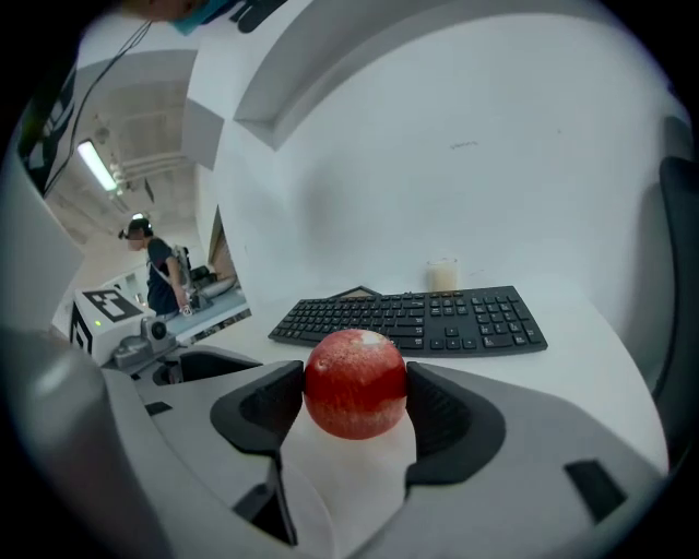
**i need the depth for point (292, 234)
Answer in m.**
Around 0.624 metres.

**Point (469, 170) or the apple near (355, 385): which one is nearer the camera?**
The apple near (355, 385).

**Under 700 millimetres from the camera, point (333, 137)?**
Yep.

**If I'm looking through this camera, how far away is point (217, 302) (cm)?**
Around 104.1 centimetres.

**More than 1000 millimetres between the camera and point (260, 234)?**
Nope.

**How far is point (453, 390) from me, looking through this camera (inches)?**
Around 2.5 inches.

